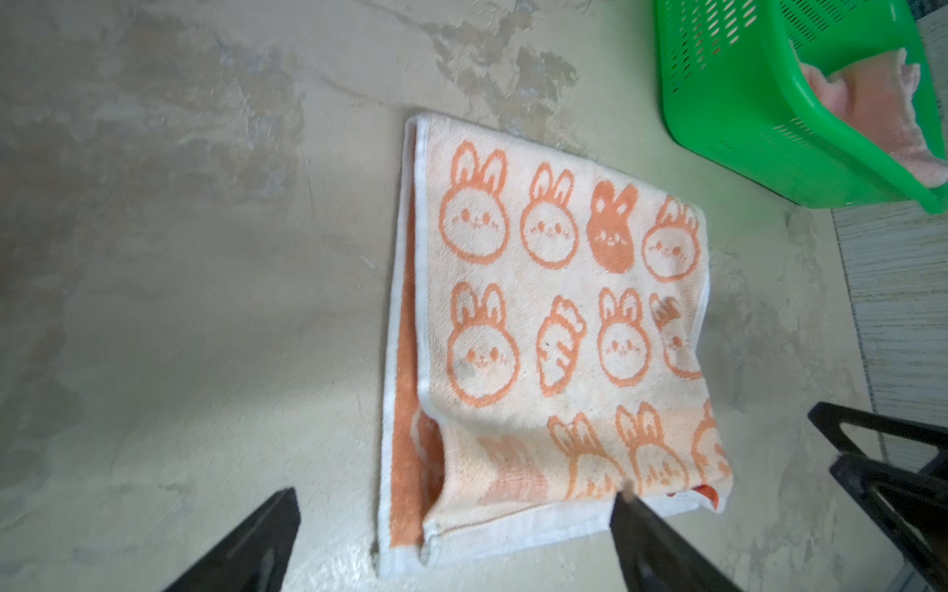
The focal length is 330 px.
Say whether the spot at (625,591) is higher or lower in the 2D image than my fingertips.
Lower
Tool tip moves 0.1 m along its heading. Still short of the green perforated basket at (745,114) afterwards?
Yes
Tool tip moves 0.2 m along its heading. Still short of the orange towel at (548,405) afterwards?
No
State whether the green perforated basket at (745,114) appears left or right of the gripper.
right
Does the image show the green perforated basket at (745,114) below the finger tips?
No
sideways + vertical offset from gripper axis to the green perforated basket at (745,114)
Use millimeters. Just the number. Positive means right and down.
(+229, -84)
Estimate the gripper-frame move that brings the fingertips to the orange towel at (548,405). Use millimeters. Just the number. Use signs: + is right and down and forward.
(+62, +72, +96)
